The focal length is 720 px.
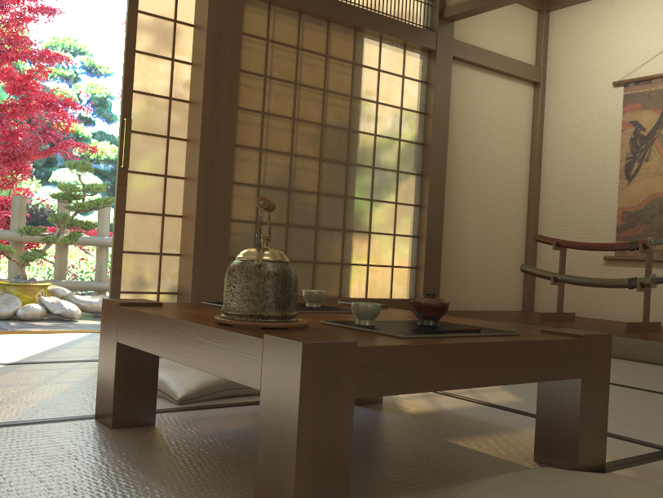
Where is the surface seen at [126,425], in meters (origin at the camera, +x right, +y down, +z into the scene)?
(-0.57, 0.49, 2.01)

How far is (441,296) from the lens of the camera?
19.8 ft

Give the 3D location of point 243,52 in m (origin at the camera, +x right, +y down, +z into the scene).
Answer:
(-0.59, -1.31, 4.83)

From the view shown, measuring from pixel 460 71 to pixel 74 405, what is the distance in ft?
15.5

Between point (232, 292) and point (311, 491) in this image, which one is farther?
point (232, 292)

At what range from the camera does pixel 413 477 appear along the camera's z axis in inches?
67.2

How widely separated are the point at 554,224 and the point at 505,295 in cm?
78

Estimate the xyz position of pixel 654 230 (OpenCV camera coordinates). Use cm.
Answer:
(256, -15, 578)

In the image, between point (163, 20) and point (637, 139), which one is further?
point (637, 139)

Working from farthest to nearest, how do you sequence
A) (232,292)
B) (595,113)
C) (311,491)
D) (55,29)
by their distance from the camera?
(55,29) → (595,113) → (232,292) → (311,491)

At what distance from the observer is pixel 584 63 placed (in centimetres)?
638

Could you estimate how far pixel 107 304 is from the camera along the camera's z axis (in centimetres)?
205

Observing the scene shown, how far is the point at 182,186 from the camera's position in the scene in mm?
4695

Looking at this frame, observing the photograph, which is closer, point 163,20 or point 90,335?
point 90,335

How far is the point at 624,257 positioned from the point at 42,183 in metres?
7.73

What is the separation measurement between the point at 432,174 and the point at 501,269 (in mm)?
1255

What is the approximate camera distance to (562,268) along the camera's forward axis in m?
5.59

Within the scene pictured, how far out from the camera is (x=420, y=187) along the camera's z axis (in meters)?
5.87

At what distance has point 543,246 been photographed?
6.61 meters

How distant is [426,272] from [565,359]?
158 inches

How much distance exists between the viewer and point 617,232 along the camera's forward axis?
6027mm

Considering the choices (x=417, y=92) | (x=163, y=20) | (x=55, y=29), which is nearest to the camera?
(x=163, y=20)

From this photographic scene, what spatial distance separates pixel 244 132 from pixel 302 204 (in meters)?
0.68
